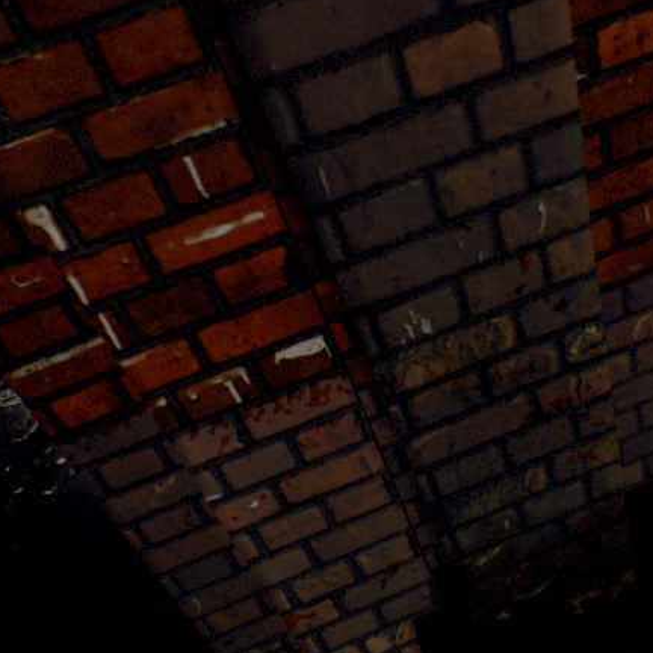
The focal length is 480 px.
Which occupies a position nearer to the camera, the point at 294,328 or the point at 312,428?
the point at 294,328

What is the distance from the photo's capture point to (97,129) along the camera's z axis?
717 millimetres

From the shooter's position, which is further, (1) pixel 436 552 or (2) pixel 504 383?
(1) pixel 436 552

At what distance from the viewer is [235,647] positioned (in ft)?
4.89

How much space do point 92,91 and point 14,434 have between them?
5.17 m

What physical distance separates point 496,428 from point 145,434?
2.48 feet

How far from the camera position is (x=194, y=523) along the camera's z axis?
4.19 ft

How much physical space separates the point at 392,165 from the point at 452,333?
314 mm

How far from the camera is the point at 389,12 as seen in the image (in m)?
0.59

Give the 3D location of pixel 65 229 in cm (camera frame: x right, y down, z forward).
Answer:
(-40, -16, 78)

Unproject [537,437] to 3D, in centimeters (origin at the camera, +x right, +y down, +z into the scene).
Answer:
(43, 22, 96)

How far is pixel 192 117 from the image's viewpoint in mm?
720

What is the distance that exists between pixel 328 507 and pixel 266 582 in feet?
0.78

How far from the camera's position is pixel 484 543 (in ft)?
3.54

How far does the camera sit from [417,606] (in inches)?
50.1

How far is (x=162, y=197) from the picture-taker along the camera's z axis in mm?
769

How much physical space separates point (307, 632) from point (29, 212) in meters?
1.11

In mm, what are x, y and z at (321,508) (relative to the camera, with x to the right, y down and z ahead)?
(-4, 384, 1091)

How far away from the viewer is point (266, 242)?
82 cm

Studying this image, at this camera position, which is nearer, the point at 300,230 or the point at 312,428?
the point at 300,230

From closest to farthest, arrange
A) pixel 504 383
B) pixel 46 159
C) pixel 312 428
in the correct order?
pixel 46 159 → pixel 504 383 → pixel 312 428

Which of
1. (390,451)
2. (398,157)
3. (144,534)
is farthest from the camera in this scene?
(144,534)

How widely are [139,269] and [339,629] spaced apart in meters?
1.00
